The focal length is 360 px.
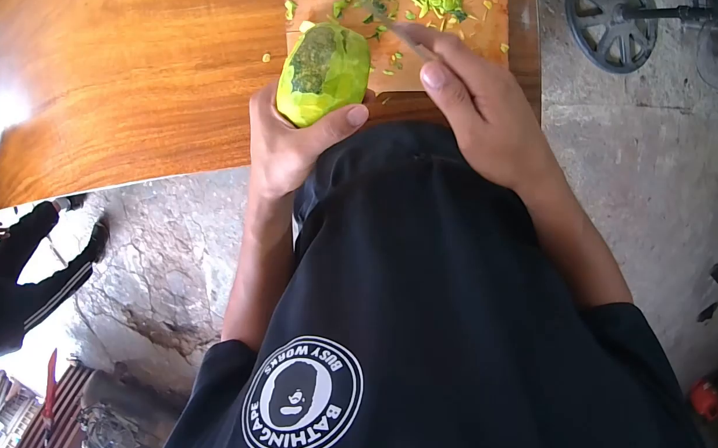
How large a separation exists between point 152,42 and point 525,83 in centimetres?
67.6

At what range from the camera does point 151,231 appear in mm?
1674

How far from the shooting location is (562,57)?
3.853 feet

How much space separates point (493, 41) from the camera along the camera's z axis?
49.6 centimetres

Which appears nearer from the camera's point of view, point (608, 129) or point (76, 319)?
point (608, 129)

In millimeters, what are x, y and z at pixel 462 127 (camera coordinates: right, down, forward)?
(71, -66, 233)

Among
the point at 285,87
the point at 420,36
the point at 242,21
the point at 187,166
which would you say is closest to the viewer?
the point at 420,36

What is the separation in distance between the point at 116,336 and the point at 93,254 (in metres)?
0.864

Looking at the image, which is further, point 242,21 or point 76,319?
point 76,319

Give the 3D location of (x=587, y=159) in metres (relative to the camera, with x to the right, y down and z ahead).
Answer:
(1.049, -0.291, 1.388)

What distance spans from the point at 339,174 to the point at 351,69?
7.33 inches

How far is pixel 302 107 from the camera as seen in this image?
258 mm

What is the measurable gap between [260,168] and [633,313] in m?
0.400

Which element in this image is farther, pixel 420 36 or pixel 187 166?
pixel 187 166

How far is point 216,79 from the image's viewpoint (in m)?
0.558

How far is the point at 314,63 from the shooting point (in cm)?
24.2

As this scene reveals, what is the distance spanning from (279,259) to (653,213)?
2.028 m

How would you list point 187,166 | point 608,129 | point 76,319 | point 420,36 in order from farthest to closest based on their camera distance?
point 76,319
point 608,129
point 187,166
point 420,36

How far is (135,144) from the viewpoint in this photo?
0.610m

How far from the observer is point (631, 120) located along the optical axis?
1271mm

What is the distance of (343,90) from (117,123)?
59.8cm

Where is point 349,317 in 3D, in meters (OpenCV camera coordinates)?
(-0.006, 0.061, 0.229)

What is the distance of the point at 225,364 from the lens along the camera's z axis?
1.010 ft
